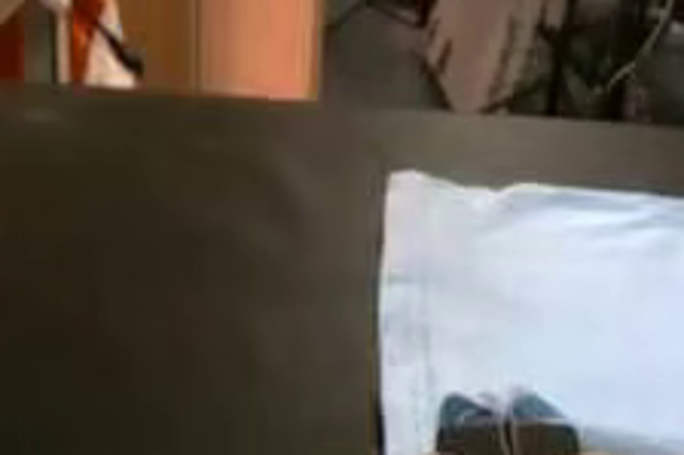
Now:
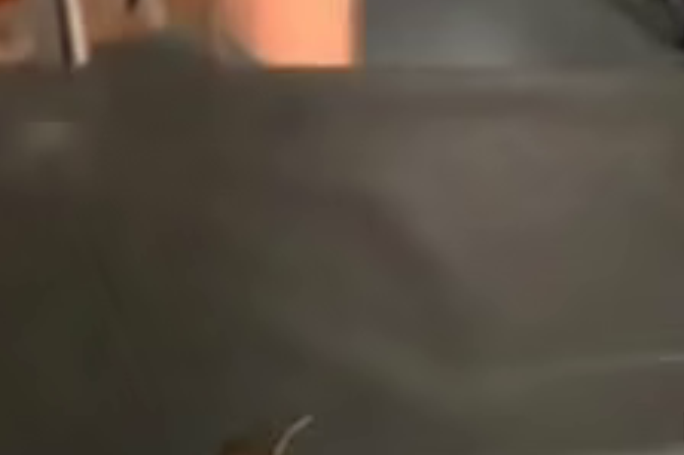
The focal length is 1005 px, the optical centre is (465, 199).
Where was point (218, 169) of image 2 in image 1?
[155, 141]
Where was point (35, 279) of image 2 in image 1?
[24, 182]
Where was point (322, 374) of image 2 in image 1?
[204, 235]
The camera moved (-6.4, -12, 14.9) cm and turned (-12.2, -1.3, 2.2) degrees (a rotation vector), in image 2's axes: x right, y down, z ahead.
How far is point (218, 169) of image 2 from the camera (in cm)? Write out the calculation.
Same point in image 1: (155, 141)
Lens distortion: small
Corrected for the turn = (155, 141) rotated by (12.2, 1.3, -2.2) degrees = (163, -66)
Parallax in y = -66 - 169 = -235 px
Pixels from centre = -66 - 199 = -265 px
Depth = (focal length * move down - pixels from centre * move ahead) / parallax = (1005 * (-12) - (-265) * 14.9) / (-235) = (-12060 - (-3948.5)) / (-235) = -8111.5 / (-235) = 34.5 cm
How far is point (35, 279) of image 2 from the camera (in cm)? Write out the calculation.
Same point in image 1: (24, 182)
Lens distortion: small
Corrected for the turn = (24, 182) rotated by (12.2, 1.3, -2.2) degrees = (36, -18)
Parallax in y = -18 - 279 = -297 px
Pixels from centre = -18 - 199 = -217 px
Depth = (focal length * move down - pixels from centre * move ahead) / parallax = (1005 * (-12) - (-217) * 14.9) / (-297) = (-12060 - (-3233.3)) / (-297) = -8826.7 / (-297) = 29.7 cm
